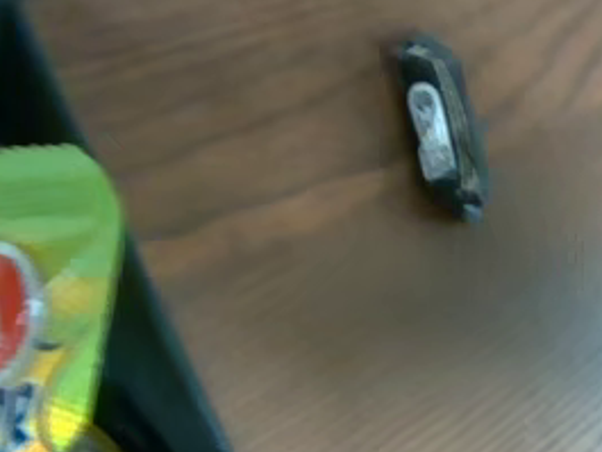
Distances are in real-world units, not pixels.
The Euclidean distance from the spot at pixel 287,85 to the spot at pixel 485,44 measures 114 mm.
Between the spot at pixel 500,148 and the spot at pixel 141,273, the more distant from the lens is the spot at pixel 500,148.
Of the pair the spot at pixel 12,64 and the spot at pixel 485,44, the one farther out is the spot at pixel 485,44.
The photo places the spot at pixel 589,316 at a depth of 351 mm.
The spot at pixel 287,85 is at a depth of 304 mm.
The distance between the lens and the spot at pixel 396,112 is 326 mm.
